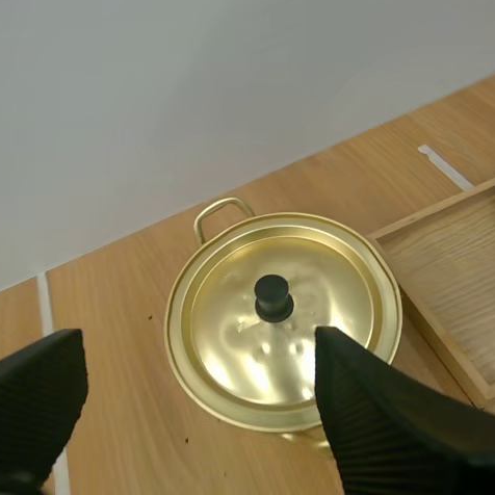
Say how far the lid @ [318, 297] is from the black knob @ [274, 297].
Approximately 39 mm
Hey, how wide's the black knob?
Approximately 25 mm
